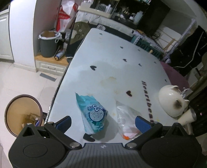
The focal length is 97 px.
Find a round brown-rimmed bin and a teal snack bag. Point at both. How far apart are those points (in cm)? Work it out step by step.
Round brown-rimmed bin: pixel (23, 115), depth ≈ 48.6 cm
Teal snack bag: pixel (92, 113), depth ≈ 19.4 cm
Difference in the image plane ≈ 54.1 cm
Depth difference = 48.6 - 19.4 = 29.2 cm
Total distance = √(difference in the image plane² + depth difference²) = √(54.1² + 29.2²) = 61.5 cm
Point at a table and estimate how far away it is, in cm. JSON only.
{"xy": [116, 72], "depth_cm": 40.7}
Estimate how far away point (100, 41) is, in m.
0.532
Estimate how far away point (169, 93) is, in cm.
36.7
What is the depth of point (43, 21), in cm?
69.8
